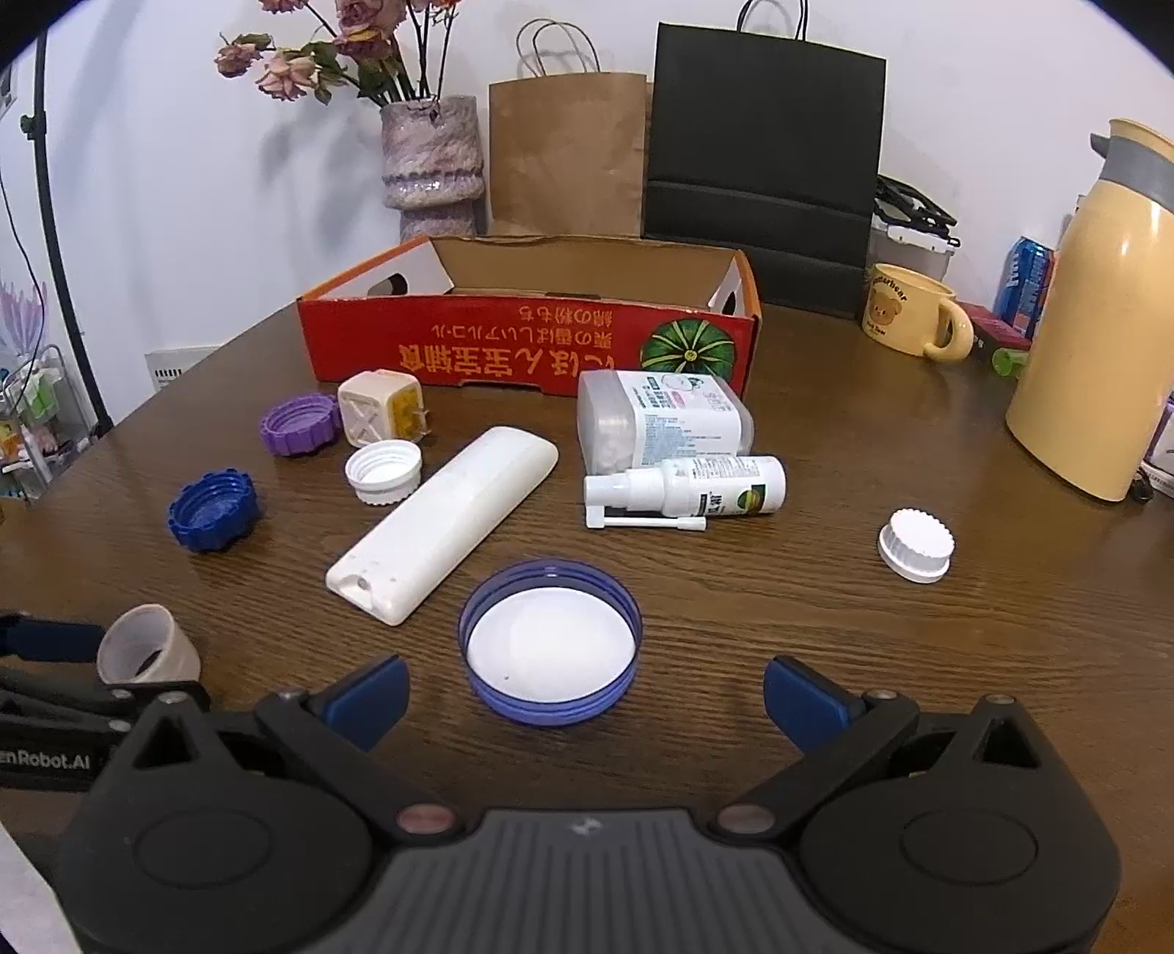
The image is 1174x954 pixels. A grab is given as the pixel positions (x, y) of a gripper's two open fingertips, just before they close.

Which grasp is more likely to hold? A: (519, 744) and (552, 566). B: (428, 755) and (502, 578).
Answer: A

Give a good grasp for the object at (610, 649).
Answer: [[436, 653], [668, 642]]

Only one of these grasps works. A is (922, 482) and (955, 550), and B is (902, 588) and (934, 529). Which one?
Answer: B

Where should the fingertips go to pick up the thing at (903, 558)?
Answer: [[863, 524], [962, 582]]

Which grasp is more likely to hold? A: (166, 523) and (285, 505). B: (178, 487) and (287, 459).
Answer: A

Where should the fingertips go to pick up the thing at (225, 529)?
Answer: [[163, 555], [274, 491]]

